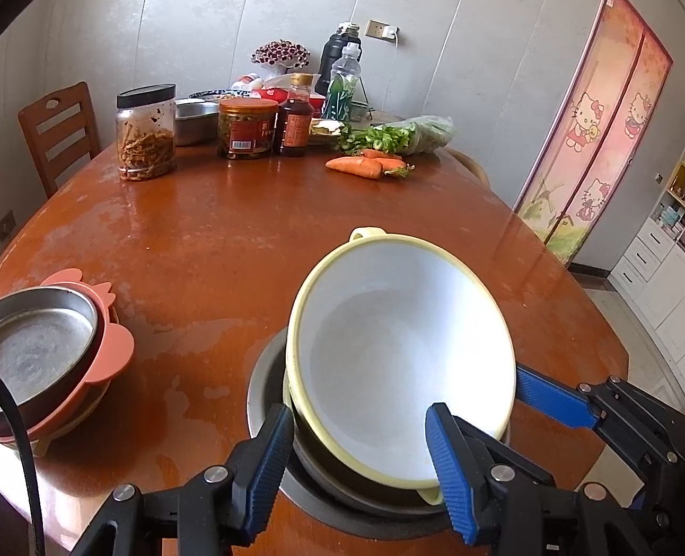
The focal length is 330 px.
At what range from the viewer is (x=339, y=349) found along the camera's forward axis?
0.502 ft

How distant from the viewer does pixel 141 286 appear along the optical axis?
25.3 cm

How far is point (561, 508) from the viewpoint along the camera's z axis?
0.180 ft

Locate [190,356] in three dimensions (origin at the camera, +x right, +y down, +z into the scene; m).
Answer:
(-0.109, 0.052, 0.210)

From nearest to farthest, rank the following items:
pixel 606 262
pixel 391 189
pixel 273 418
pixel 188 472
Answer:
pixel 273 418, pixel 188 472, pixel 391 189, pixel 606 262

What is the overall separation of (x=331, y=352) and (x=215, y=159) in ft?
1.550

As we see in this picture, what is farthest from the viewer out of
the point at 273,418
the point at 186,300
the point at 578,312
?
the point at 578,312

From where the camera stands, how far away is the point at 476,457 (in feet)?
0.264

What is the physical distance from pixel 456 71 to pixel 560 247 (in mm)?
1553

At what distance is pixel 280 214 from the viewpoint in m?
0.382

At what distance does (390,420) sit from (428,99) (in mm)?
1420

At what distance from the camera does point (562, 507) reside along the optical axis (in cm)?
5.5

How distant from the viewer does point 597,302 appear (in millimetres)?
2015

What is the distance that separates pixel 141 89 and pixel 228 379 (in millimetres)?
463

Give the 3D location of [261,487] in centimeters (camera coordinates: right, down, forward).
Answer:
(-2.3, 5.5, 7.2)

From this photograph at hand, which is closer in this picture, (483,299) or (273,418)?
(273,418)

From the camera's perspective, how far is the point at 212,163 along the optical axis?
1.582 ft

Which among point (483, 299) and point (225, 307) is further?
point (225, 307)

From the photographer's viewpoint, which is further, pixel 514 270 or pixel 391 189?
pixel 391 189

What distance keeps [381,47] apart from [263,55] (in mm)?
460

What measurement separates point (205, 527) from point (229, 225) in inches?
12.96

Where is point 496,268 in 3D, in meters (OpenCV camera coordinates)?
(0.200, -0.018, 0.393)

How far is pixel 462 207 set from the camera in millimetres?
530
